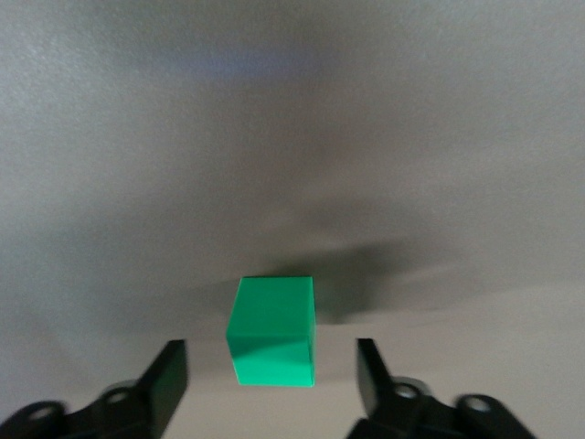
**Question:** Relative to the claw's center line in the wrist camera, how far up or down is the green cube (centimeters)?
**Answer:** up: 1.6

